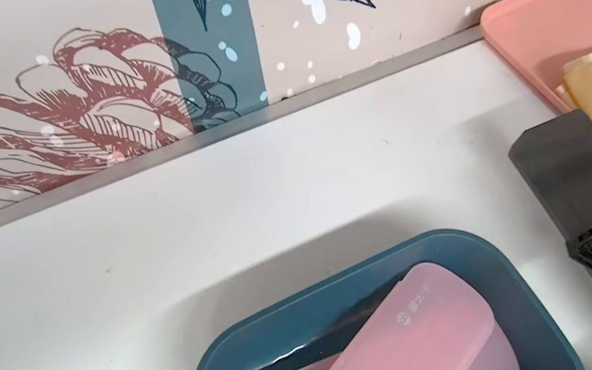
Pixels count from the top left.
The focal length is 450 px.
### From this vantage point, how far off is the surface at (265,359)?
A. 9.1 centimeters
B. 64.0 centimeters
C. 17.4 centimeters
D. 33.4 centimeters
D. 33.4 centimeters

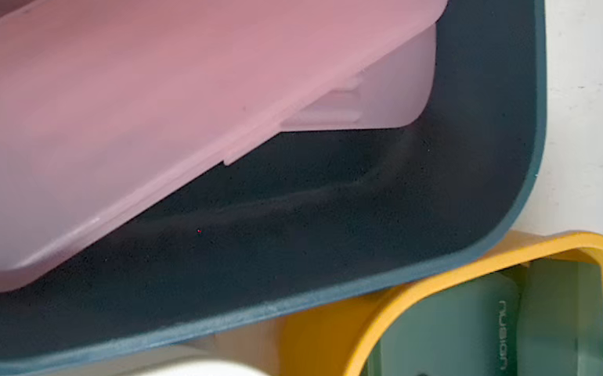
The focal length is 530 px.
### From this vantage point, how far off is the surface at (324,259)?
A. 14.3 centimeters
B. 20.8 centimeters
B. 20.8 centimeters

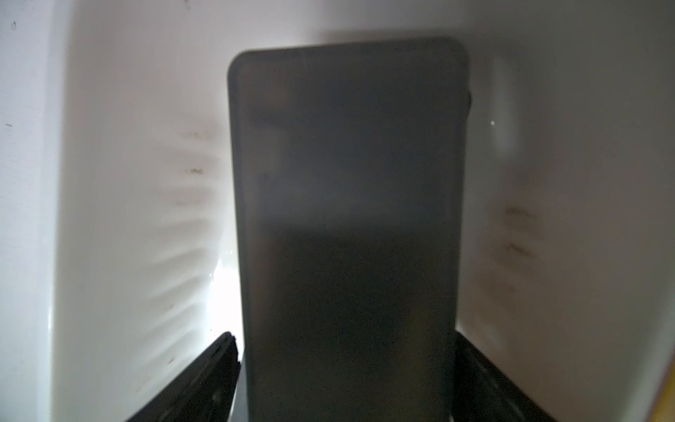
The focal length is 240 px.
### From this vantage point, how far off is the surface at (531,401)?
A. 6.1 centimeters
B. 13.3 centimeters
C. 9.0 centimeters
A. 6.1 centimeters

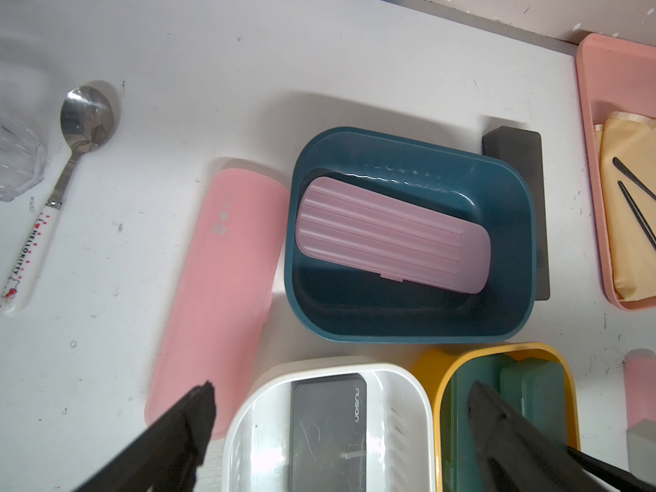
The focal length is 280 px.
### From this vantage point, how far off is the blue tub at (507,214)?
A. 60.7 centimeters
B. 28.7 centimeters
B. 28.7 centimeters

